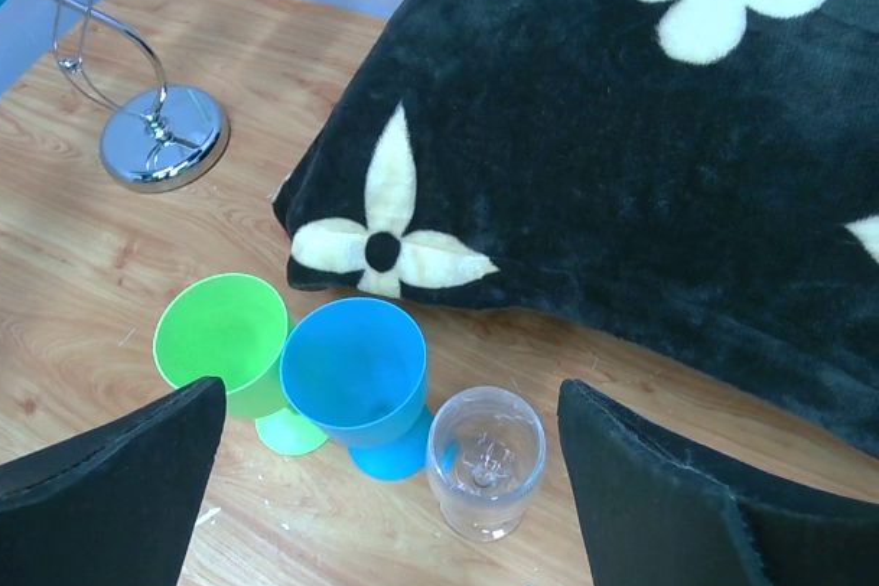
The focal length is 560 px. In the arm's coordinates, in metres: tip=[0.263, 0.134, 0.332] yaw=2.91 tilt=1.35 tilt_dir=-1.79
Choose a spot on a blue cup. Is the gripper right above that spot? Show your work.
Blue cup: at (354, 358)
Spot straight below the gripper: (440, 538)
Offset right in the image ~ -0.052 m
Offset up in the image ~ 0.104 m
Image right, in the arm's axes = (cos(yaw), sin(yaw)) = (cos(2.91), sin(2.91)) = (-0.973, 0.230)
Image up, in the arm's axes = (-sin(yaw), cos(yaw)) = (-0.230, -0.973)
Move = offset right * image right + offset up * image up = -0.052 * (-0.973, 0.230) + 0.104 * (-0.230, -0.973) = (0.027, -0.113) m
Target = tip + move = (0.263, 0.134) + (0.027, -0.113) = (0.290, 0.021) m
Length of the move = sqrt(0.027**2 + (-0.113)**2) = 0.116 m
Lined up (within 0.02 m)? 0.116 >= 0.02, so no
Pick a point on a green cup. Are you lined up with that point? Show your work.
Green cup: at (225, 326)
Spot straight below the gripper: (440, 538)
Offset right in the image ~ -0.139 m
Offset up in the image ~ 0.123 m
Image right, in the arm's axes = (cos(yaw), sin(yaw)) = (cos(2.91), sin(2.91)) = (-0.973, 0.230)
Image up, in the arm's axes = (-sin(yaw), cos(yaw)) = (-0.230, -0.973)
Move = offset right * image right + offset up * image up = -0.139 * (-0.973, 0.230) + 0.123 * (-0.230, -0.973) = (0.107, -0.152) m
Target = tip + move = (0.263, 0.134) + (0.107, -0.152) = (0.370, -0.018) m
Length of the move = sqrt(0.107**2 + (-0.152)**2) = 0.186 m
Lined up (within 0.02 m)? 0.186 >= 0.02, so no
